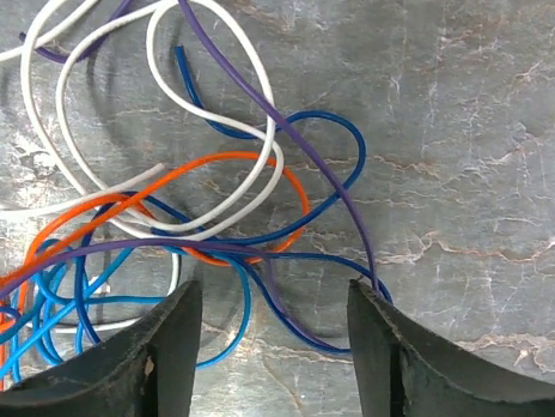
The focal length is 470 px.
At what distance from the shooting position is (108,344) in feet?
0.314

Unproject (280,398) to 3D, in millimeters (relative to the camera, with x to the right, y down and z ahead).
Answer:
(1, 70, 168)

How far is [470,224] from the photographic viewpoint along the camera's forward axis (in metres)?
0.158

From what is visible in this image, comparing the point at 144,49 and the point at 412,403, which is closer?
the point at 412,403

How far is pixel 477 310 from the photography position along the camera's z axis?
0.549 feet

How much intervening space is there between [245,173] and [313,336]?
0.205 feet

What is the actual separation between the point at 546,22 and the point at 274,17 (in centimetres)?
8.3

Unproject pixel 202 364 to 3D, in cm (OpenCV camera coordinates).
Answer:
(-2.6, 5.4, 16.0)

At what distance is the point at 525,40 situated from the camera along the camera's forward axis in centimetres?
14.5

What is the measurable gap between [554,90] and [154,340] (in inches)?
5.57

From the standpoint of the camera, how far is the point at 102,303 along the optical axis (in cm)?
15.1

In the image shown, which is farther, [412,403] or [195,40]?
[195,40]

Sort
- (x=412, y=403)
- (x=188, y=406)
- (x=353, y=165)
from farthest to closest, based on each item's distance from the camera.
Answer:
(x=353, y=165)
(x=188, y=406)
(x=412, y=403)

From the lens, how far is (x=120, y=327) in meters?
0.154

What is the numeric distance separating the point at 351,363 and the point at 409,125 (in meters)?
0.086

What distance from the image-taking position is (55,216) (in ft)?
0.465

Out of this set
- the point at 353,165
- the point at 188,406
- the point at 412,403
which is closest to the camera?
the point at 412,403

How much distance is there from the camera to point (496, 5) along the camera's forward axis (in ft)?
0.463

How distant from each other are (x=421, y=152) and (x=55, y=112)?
11.1 centimetres

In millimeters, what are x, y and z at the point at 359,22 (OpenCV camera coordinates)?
(24, -54, 138)

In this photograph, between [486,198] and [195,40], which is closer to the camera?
[195,40]

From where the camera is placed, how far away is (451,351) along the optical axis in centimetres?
8.9

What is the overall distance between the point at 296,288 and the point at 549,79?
0.344ft
